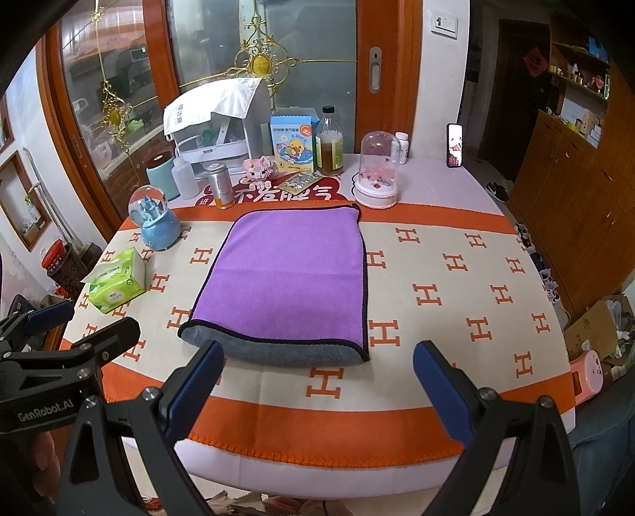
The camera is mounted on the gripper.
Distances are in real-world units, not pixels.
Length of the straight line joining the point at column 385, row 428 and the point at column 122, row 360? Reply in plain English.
As the crow flies, the point at column 385, row 428 to the point at column 122, row 360 is 457 mm.
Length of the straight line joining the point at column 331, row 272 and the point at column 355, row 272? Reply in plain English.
As the crow flies, the point at column 331, row 272 to the point at column 355, row 272 is 43 mm.
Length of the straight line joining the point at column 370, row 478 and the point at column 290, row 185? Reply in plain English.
As the crow flies, the point at column 370, row 478 to the point at column 290, row 185 is 650 mm.
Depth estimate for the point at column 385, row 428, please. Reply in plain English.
In this image, the depth of the point at column 385, row 428 is roughly 265 mm.
